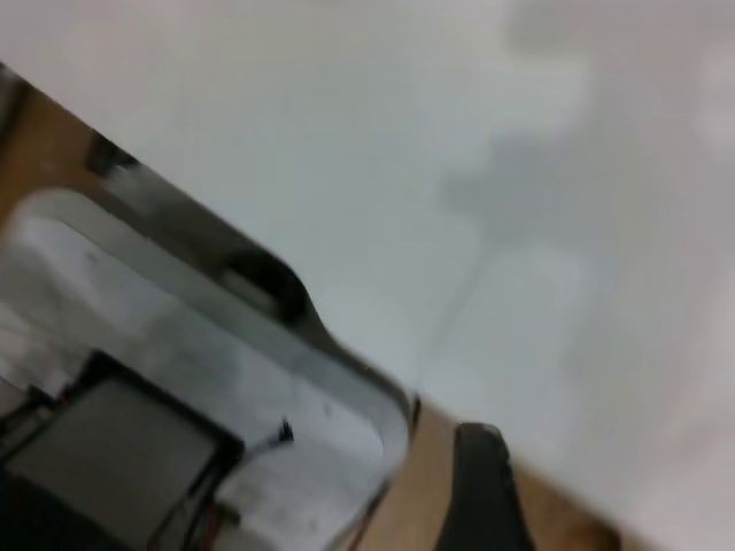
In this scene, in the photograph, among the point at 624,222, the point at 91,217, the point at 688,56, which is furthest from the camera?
the point at 91,217

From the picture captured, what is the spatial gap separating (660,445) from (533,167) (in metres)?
0.182

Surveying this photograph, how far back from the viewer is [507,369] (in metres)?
0.410

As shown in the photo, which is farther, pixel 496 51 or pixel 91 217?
pixel 91 217

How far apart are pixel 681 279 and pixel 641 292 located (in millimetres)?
21

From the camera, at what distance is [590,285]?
38.1cm

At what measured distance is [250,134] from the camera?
38.9 centimetres

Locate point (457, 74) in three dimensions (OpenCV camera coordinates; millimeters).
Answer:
(49, -105, 356)

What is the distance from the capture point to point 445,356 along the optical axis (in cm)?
41.4

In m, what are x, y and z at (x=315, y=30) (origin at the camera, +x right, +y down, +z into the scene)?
(-0.024, -0.130, 0.362)

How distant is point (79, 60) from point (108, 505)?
1.303 ft

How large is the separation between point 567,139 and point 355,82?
0.113m

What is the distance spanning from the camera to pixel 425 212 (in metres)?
0.385

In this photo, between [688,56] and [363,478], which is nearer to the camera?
[688,56]

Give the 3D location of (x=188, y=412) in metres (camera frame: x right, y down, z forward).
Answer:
(-0.193, 0.147, 0.785)

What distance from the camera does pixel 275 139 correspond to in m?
0.387

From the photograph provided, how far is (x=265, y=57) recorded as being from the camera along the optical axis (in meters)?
0.373

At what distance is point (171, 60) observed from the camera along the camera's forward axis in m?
0.383

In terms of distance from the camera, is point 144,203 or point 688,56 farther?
point 144,203

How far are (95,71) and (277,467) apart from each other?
1.729 ft

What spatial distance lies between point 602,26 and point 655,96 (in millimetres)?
43

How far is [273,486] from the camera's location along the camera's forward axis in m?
0.810

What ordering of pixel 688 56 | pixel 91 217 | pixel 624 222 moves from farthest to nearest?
pixel 91 217 > pixel 624 222 > pixel 688 56
